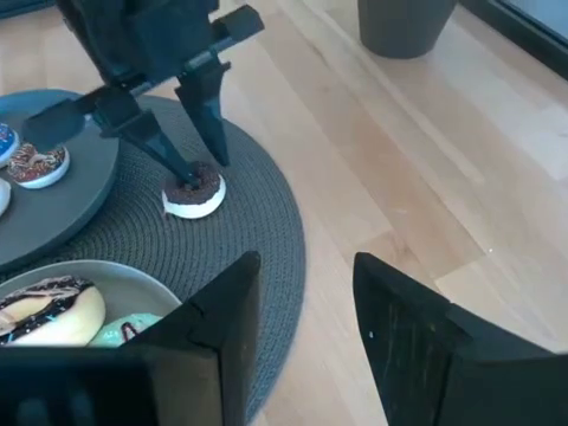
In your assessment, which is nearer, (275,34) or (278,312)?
(278,312)

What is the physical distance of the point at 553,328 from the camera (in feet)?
0.818

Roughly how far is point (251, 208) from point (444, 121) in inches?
7.77

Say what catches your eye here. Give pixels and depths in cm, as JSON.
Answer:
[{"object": "dark brown mini", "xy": [192, 191], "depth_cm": 30.3}]

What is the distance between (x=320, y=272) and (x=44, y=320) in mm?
172

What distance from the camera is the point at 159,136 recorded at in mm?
274

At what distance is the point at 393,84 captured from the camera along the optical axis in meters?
0.386

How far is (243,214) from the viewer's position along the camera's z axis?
0.304 m

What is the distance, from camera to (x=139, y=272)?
0.831ft

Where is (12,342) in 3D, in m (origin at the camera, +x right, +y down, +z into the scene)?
(-0.138, 0.066, 0.190)

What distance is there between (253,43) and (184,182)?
0.218m

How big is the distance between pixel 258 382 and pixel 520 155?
0.282 meters

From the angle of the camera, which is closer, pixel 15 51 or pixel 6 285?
pixel 6 285

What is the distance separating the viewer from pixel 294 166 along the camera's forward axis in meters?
0.333

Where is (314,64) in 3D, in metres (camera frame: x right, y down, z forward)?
(0.032, -0.158, 0.408)

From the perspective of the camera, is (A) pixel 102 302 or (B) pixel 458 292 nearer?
(A) pixel 102 302

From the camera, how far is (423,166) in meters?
0.327

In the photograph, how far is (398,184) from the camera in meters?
0.318
